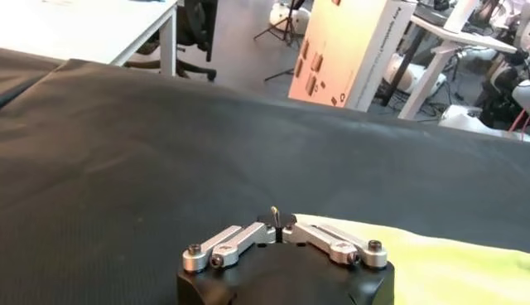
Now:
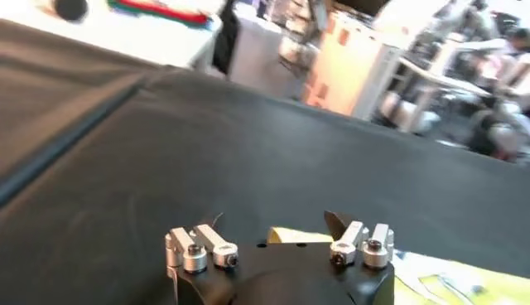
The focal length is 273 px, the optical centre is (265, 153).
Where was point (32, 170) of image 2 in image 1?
out of view
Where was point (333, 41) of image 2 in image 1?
[327, 1]
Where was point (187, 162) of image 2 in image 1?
[33, 288]
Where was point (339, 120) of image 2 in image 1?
[342, 120]
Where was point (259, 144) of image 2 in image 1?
[206, 198]
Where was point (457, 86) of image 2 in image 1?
[478, 43]
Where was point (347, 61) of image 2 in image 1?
[344, 24]
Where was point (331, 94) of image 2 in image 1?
[327, 65]
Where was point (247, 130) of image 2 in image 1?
[186, 170]
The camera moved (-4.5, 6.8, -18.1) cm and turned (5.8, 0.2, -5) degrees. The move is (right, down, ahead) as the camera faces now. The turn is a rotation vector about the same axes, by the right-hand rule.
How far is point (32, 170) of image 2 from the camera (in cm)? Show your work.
Same point in image 1: out of view, so can't triangulate
Depth ≈ 25.4 cm
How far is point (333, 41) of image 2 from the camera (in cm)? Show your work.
Same point in image 1: (327, 1)
Lens distortion: small
Without the rotation = (327, 1) rotated by (-5.8, -0.2, 5) degrees = (334, 41)
Parallax in x = 334 − 333 = 1 px, too small to triangulate
Depth ≈ 154.1 cm
